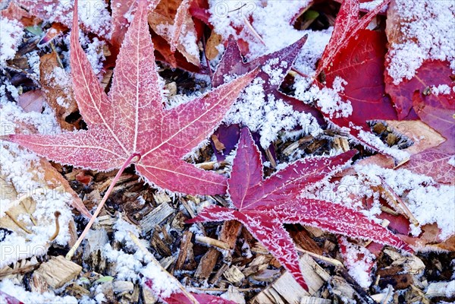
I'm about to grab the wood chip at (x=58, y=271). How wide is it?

Just about 15 mm.

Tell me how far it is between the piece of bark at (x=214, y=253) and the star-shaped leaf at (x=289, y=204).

They're about 49 mm apart.

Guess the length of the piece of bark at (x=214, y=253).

About 35 mm, I think.

